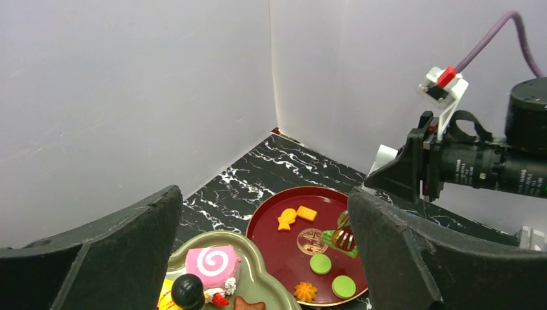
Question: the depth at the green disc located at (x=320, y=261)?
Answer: 0.588m.

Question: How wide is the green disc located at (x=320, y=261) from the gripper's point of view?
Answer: 0.043m.

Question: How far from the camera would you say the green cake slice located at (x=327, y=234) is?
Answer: 0.555m.

